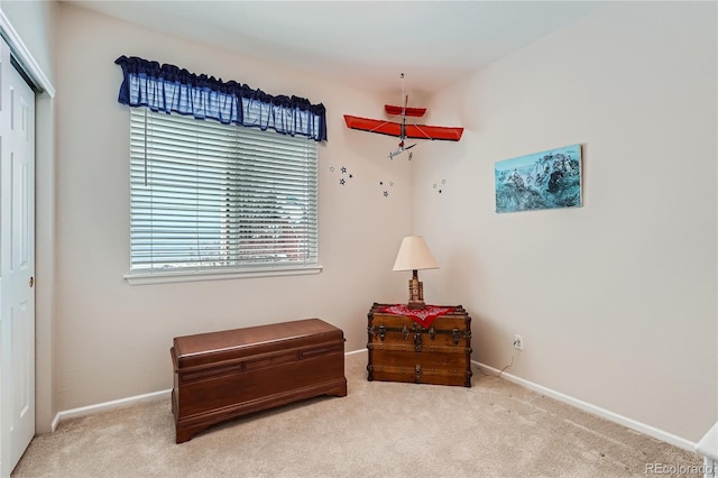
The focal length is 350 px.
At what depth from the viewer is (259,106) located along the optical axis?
2.97m

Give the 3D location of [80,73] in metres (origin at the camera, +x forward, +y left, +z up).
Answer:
(2.33, 1.85, 1.10)

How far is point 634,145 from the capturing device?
218cm

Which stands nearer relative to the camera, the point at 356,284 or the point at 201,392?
the point at 201,392

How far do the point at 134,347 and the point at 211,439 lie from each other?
0.94 metres

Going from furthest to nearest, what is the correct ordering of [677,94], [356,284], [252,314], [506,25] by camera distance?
[356,284] > [252,314] > [506,25] > [677,94]

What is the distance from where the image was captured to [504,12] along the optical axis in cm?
237

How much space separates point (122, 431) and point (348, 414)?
1385 mm

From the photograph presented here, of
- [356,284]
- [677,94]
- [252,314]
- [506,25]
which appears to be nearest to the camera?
[677,94]

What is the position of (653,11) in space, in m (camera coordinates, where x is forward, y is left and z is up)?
(2.09, -1.75, 1.35)

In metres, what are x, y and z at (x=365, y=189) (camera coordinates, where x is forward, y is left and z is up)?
(3.60, -0.06, 0.51)

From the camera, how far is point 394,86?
11.6ft

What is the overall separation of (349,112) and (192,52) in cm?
143

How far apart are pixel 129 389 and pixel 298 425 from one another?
4.20ft

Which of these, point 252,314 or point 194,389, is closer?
point 194,389

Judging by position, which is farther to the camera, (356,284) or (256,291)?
(356,284)

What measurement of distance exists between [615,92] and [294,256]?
2665mm

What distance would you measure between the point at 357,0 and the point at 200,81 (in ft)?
4.30

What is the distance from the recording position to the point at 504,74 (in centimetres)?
296

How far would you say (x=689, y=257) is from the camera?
6.46ft

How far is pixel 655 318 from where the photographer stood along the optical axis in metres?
2.10

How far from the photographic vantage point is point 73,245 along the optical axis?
232 cm

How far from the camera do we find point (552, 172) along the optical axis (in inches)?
102
